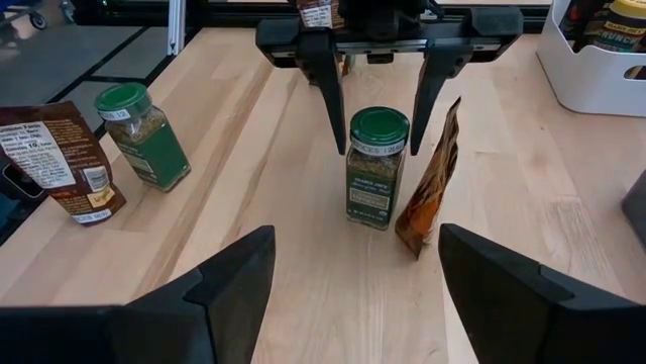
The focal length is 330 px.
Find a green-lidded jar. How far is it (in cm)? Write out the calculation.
Pixel: (137, 125)
Endpoints: (111, 87), (177, 183)
Span in pixels = √((177 − 111)² + (183 − 87)²) = 116 px
Real span ≈ 11.0 cm
Distance = focal length × real span / span in pixels = 330 × 11.0 / 116 = 31.3 cm
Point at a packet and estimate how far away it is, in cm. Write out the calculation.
Pixel: (50, 146)
Endpoints: (24, 107), (97, 221)
Span in pixels = √((97 − 24)² + (221 − 107)²) = 135 px
Real span ≈ 11.7 cm
Distance = focal length × real span / span in pixels = 330 × 11.7 / 135 = 28.6 cm
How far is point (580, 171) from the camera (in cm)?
34.3
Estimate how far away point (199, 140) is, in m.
0.407
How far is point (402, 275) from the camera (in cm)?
27.6
